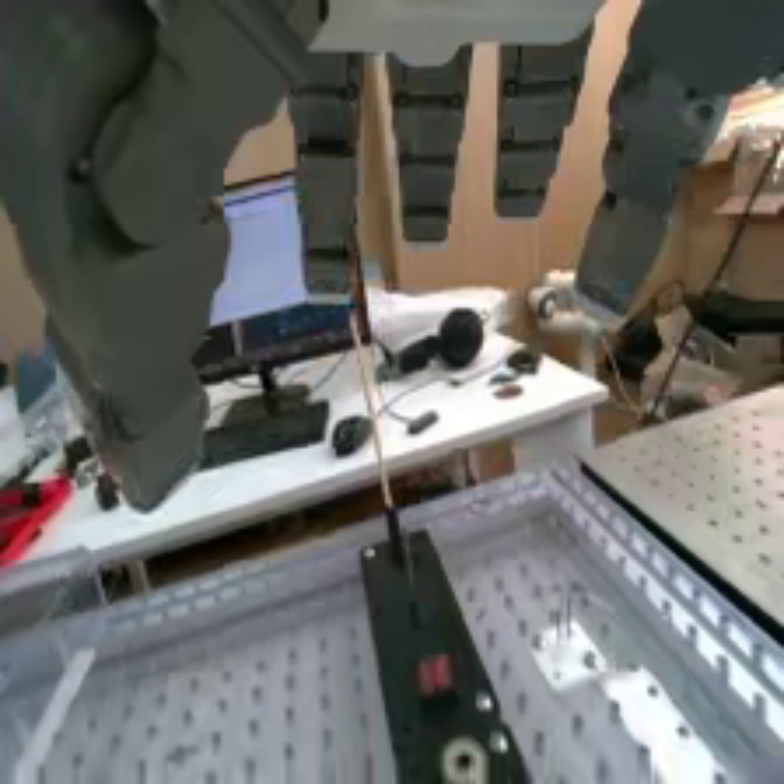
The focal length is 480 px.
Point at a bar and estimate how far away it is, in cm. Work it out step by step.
Position in the image: (407, 652)
Opposite edges: (379, 680), (470, 643)
Size in pixels = √((470 − 379)² + (680 − 643)²) = 98 px
Real size ≈ 6.5 cm
Distance from the camera = focal length × real size ÷ size in pixels = 480 × 6.5 ÷ 98 = 31.8 cm
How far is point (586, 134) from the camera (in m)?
2.845
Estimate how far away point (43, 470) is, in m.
1.069
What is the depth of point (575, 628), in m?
0.331
